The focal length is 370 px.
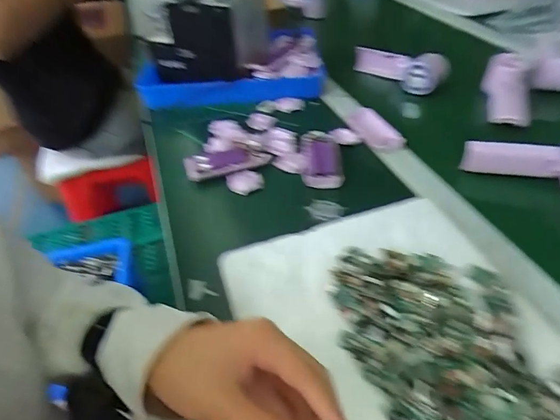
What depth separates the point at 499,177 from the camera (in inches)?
18.33

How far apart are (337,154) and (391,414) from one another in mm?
333

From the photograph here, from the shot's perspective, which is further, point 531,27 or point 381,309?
point 531,27

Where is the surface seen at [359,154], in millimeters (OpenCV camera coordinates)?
(109, -77, 508)

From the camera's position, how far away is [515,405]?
0.25 meters

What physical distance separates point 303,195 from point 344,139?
12.4 centimetres

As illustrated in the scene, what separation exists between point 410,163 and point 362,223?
15.1 cm

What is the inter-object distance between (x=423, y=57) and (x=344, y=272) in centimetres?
48.0

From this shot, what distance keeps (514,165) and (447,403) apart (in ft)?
1.07

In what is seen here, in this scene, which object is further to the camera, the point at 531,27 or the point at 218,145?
the point at 531,27

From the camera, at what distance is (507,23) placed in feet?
2.53

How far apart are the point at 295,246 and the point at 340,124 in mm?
253

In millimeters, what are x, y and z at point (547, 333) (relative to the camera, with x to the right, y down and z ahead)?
(223, 103, 306)

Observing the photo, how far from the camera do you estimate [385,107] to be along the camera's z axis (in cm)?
79.9

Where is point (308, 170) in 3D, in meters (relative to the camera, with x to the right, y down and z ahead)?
(0.037, -0.051, 0.477)

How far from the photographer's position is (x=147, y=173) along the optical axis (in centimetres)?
104.1

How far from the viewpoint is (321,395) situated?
9.10 inches

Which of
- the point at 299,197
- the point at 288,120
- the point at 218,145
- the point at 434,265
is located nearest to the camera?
the point at 434,265

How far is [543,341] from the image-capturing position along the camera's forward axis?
29.7 cm

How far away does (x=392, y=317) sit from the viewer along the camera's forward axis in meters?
0.30

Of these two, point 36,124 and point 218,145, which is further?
point 36,124

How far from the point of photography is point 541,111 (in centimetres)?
60.1

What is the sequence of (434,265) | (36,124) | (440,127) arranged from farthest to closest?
(36,124) → (440,127) → (434,265)
